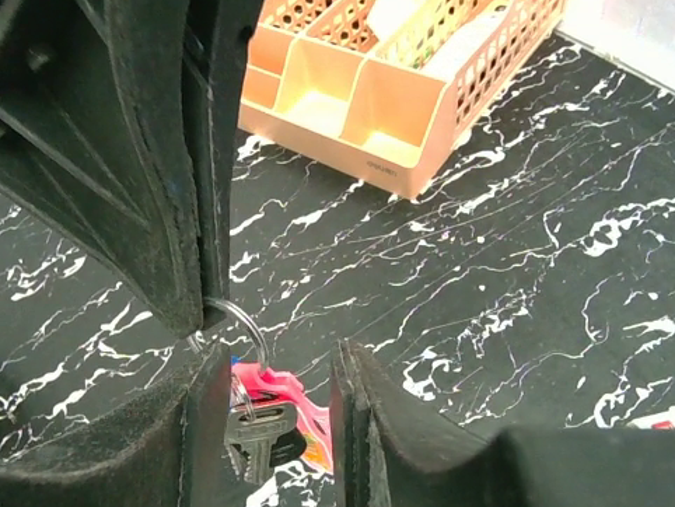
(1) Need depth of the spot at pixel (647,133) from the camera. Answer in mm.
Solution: 527 mm.
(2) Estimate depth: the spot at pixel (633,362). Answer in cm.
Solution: 39.9 cm.
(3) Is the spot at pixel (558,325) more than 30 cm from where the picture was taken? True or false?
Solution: True.
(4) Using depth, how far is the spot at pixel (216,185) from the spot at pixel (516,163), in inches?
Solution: 17.2 in.
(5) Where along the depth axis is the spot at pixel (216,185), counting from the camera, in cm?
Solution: 14.0 cm.
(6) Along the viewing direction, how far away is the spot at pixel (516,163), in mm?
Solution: 526 mm.
